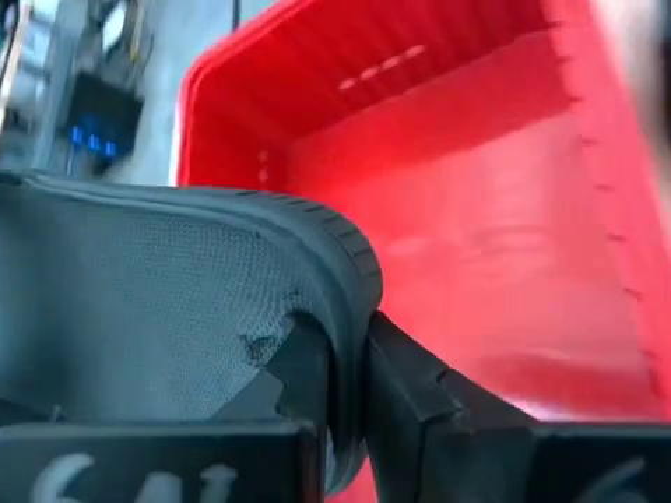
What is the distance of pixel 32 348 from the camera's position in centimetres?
17.0

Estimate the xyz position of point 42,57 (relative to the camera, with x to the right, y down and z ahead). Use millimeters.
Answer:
(-1885, -1248, 2773)

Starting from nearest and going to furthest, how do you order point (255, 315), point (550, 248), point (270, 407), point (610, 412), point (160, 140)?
point (270, 407) < point (255, 315) < point (610, 412) < point (550, 248) < point (160, 140)

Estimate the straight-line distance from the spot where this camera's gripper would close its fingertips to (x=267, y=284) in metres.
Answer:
0.02

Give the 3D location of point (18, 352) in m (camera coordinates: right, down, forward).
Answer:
(-0.127, 0.041, 0.172)

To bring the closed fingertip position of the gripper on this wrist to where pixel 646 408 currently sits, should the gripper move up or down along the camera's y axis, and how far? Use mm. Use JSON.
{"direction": "down", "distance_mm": 110}

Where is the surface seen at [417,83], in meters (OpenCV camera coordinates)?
(0.107, -0.224, 0.611)

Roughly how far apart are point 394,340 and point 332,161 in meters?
0.61

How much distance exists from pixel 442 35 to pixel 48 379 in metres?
0.54

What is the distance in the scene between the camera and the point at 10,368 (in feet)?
0.57

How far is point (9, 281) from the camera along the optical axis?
167 mm

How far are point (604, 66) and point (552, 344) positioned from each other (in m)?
0.25

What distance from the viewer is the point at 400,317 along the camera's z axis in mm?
543

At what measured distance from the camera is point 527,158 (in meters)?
0.50

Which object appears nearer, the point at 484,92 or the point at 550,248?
the point at 550,248

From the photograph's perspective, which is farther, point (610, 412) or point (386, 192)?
point (386, 192)

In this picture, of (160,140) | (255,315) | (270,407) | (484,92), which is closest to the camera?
(270,407)

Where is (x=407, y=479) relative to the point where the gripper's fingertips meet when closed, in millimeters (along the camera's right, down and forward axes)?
(9, 17, -36)

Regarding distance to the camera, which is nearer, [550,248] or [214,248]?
[214,248]

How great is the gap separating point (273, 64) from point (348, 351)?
54.7cm

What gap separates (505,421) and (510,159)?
19.72 inches

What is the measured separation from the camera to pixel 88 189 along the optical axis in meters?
0.14

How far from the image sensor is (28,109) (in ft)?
8.77

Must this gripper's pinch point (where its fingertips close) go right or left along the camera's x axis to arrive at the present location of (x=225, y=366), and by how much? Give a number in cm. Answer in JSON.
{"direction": "left", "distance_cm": 3.5}

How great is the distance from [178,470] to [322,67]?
59.9 cm

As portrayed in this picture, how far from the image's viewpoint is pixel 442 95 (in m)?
0.59

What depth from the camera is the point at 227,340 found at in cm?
12.7
